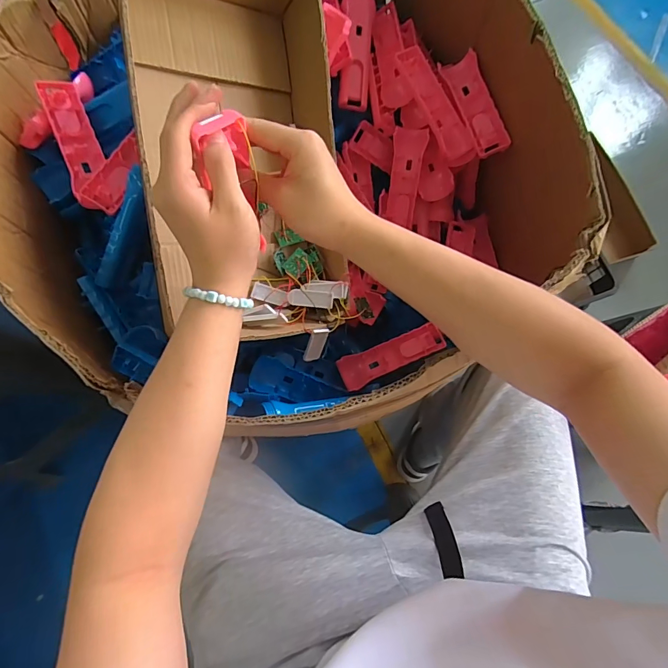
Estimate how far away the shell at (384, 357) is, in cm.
60.3
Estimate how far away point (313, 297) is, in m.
0.497
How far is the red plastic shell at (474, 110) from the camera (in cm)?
57.2
